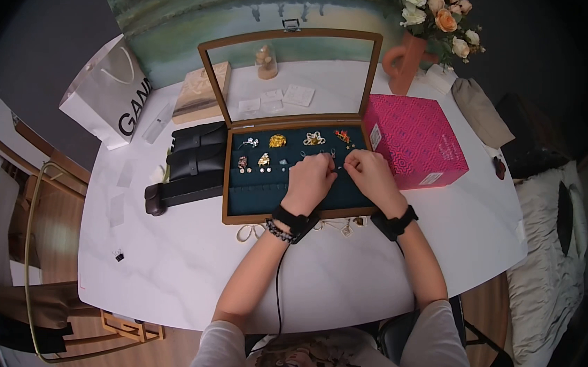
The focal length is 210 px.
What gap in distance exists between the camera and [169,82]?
700mm

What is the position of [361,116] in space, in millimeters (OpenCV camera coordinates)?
(175, -175, 520)

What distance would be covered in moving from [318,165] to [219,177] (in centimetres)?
24.3

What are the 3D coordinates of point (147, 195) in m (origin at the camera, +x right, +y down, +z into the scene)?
(-0.370, 0.024, 0.452)

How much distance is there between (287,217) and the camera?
0.342m

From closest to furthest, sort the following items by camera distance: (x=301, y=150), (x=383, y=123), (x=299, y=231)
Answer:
(x=299, y=231), (x=383, y=123), (x=301, y=150)

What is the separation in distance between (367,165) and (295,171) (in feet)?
0.437

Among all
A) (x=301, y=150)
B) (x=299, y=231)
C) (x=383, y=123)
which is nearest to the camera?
(x=299, y=231)

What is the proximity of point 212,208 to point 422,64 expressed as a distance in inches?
35.12

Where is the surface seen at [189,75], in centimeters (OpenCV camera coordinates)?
(-38.3, -41.3, 65.8)

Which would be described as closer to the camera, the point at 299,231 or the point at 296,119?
the point at 299,231

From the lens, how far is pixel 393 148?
40.3 cm

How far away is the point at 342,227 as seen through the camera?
1.480 ft

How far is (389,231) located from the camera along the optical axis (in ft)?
1.250

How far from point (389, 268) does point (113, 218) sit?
2.528ft

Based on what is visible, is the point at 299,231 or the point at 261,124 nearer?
the point at 299,231

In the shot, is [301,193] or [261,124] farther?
[261,124]

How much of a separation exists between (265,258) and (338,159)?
0.957 ft

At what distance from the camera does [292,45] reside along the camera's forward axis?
59.4 centimetres

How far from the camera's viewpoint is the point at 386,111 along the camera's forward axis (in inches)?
17.51

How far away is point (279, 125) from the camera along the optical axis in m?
0.530

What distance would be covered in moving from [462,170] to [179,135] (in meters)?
0.730

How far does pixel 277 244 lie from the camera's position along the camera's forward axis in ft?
1.091
